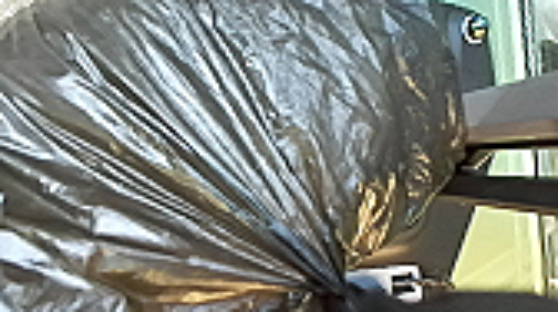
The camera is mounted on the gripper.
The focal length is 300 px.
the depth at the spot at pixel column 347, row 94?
roughly 142 mm
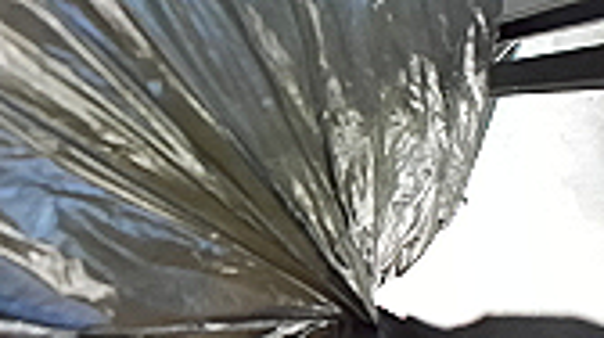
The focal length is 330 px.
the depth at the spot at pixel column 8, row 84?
roughly 90 mm
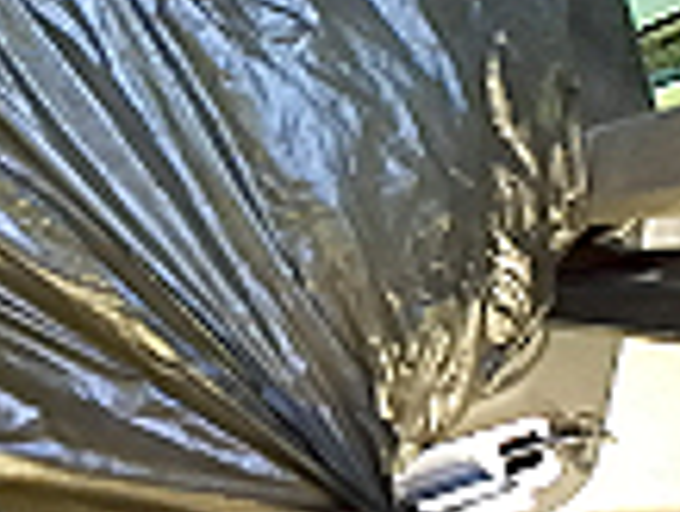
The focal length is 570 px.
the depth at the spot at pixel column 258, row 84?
roughly 139 mm
